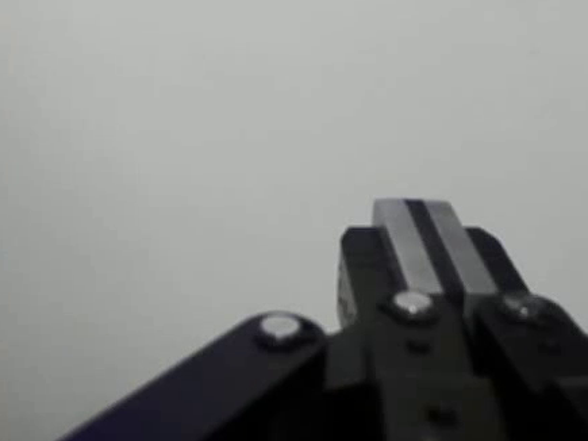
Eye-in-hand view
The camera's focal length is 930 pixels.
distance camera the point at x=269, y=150 387 millimeters.
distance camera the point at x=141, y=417 103 millimeters.
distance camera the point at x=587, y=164 368 millimeters.
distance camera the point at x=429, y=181 383 millimeters.
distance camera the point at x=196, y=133 389 millimeters.
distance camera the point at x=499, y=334 127 millimeters.
